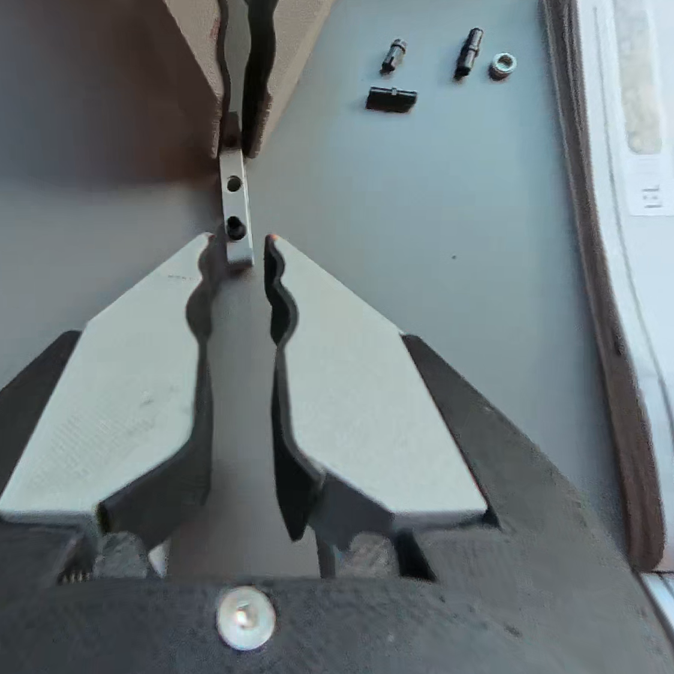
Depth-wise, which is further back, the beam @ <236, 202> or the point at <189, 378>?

the beam @ <236, 202>

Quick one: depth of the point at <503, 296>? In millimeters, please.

168 millimeters

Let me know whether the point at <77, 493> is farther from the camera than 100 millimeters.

nope

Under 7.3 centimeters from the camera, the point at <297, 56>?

nope

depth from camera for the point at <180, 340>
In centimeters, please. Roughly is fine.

9 centimeters

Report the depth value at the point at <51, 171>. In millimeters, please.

151 millimeters

